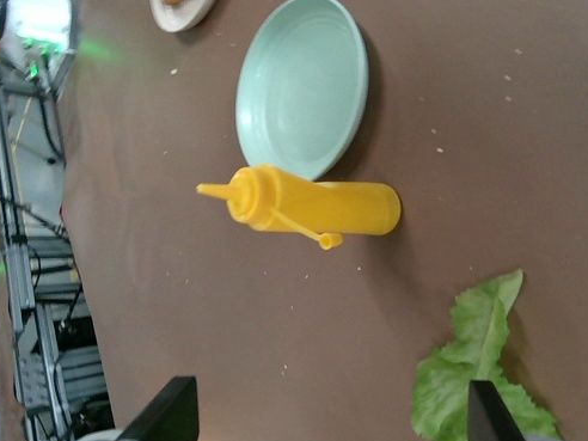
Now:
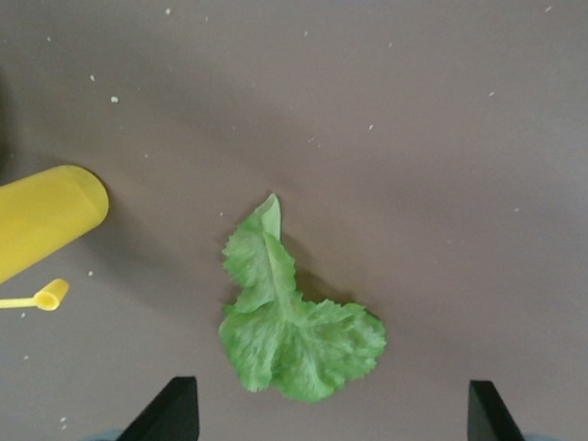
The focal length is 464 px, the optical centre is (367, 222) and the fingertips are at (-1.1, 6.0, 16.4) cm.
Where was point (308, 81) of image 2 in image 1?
out of view
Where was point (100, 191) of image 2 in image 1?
[397, 211]
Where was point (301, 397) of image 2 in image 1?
out of view
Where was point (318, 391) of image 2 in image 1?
out of view
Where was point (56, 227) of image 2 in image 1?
[357, 218]
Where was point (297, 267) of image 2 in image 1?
[509, 342]
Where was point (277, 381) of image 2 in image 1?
out of view
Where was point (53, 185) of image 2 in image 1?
[371, 193]
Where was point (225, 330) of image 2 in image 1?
[423, 365]
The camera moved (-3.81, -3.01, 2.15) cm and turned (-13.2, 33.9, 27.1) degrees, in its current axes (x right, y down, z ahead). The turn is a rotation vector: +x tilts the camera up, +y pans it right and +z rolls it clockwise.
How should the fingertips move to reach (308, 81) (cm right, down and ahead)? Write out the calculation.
In image 1: out of view, so can't triangulate
Estimated depth: about 29.2 cm
Right of the camera = (x - centre x) * depth / focal length = (308 - 367) * 29.2 / 464 = -3.7 cm
Down from the camera = (y - centre y) * depth / focal length = (81 - 222) * 29.2 / 464 = -8.9 cm
Offset = (right, down, depth) - fingertips = (-3.7, -8.9, 29.2) - (-1.1, 6.0, 16.4) = (-2.6, -14.9, 12.8) cm
Would the fingertips close on that exact spot? no
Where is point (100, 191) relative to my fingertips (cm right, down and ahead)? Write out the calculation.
In image 1: (397, 211)
Lens distortion: small
Corrected for the turn = (397, 211) rotated by (13.2, -33.9, -27.1) degrees = (63, 151)
Parallax in y = 151 - 191 = -40 px
Pixels from centre = 151 - 222 = -71 px
Depth = (focal length * move down - pixels from centre * move ahead) / parallax = (464 * (-3.01) - (-71) * 2.15) / (-40) = (-1396.64 - (-152.65)) / (-40) = -1243.99 / (-40) = 31.1 cm
Right of the camera = (x - centre x) * depth / focal length = (100 - 367) * 31.1 / 464 = -17.9 cm
Down from the camera = (y - centre y) * depth / focal length = (191 - 222) * 31.1 / 464 = -2.1 cm
Offset = (right, down, depth) - fingertips = (-17.9, -2.1, 31.1) - (-1.1, 6.0, 16.4) = (-16.8, -8.1, 14.7) cm
Would the fingertips close on that exact spot? no
